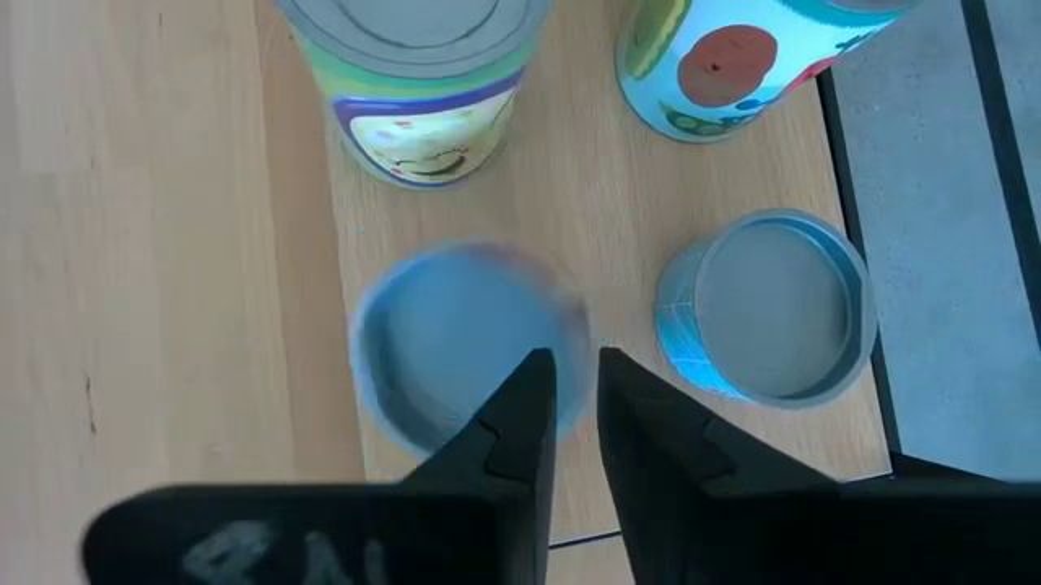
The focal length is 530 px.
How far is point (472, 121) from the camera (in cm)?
14.2
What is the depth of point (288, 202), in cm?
22.0
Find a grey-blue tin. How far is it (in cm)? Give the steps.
Position in the image: (765, 309)
Endpoints: (656, 309), (872, 309)
Size in pixels = 872 - 656 = 216 px
Real size ~ 6.9 cm
Distance from the camera = focal length * real size / size in pixels = 530 * 6.9 / 216 = 16.9 cm
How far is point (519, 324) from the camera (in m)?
0.150
